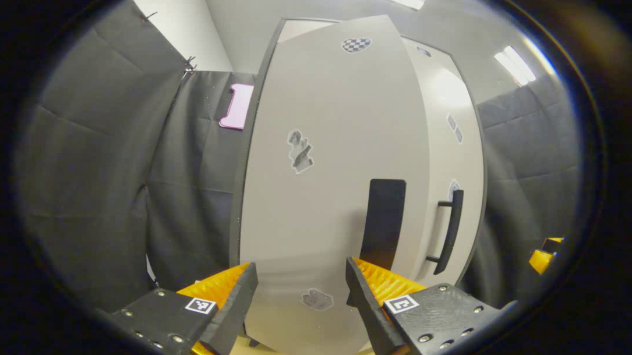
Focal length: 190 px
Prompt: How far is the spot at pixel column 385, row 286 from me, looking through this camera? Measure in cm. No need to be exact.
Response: approximately 10 centimeters

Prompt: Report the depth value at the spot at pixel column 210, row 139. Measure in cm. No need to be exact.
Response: approximately 87 centimeters

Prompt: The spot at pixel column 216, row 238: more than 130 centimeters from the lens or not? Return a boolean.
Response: false

